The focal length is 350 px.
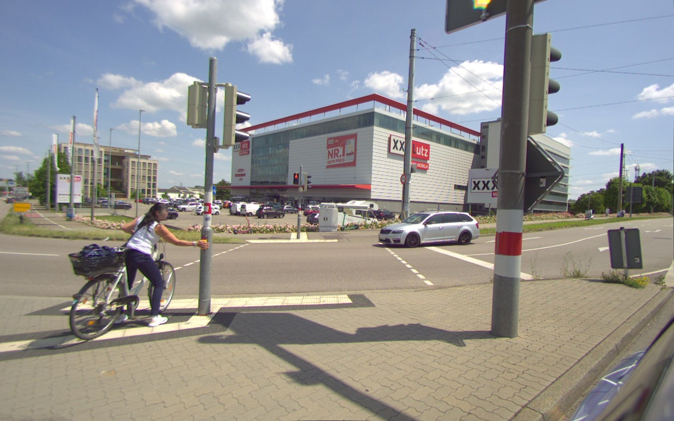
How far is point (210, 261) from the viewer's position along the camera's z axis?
32.1 ft

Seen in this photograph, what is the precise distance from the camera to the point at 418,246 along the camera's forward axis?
13.9 metres

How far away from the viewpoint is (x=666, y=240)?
1588 centimetres

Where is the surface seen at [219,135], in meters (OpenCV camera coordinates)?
(-1.64, -0.99, 5.05)

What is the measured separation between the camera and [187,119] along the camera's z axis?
4.91 meters

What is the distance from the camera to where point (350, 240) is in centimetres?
1684

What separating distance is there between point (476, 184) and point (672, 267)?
36857mm

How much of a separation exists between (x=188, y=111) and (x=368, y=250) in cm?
878

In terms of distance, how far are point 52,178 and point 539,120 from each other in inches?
2950

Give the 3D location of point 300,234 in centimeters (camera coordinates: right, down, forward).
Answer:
(-173, 145, 1886)

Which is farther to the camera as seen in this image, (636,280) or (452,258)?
(452,258)

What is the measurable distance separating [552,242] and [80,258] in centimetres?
1683

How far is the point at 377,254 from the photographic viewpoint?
11255 millimetres

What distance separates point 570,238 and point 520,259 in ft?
29.8

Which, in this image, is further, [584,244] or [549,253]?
[584,244]

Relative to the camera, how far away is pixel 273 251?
12296 mm

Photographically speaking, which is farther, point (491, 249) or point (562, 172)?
point (491, 249)

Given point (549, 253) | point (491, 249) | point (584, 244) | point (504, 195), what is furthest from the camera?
point (504, 195)

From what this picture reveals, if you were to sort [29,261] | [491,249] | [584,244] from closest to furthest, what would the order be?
[29,261], [491,249], [584,244]

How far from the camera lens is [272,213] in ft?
173

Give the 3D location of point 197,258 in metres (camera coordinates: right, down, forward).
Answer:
(-4.13, 1.51, 10.66)

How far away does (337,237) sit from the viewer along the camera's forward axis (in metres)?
17.6

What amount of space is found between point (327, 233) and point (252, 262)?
9551 mm
